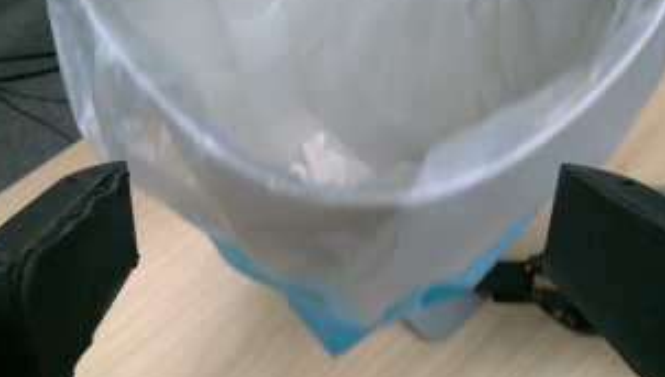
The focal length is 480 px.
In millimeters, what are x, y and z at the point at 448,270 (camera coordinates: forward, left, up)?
(160, -37, -26)

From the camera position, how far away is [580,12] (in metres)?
0.200

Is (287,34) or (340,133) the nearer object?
(287,34)

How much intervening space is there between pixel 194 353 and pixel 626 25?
0.320 m

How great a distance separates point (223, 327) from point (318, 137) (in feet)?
0.537

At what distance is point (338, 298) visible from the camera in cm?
16.9

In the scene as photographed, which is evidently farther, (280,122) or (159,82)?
(280,122)

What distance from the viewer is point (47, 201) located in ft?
0.250

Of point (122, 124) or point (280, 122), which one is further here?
point (280, 122)

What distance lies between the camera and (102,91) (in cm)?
15.7

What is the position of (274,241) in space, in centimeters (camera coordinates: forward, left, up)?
(15.3, 1.9, -1.7)

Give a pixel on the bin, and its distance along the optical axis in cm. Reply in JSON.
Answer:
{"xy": [357, 228], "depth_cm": 13.7}

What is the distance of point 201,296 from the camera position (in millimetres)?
363

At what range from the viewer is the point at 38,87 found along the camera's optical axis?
4.261 ft

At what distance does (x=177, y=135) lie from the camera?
0.471 feet

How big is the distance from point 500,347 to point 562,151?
233 mm

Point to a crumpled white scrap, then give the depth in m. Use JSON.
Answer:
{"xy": [331, 162], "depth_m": 0.387}

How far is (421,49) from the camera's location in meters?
0.288

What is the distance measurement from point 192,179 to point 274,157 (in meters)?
0.220
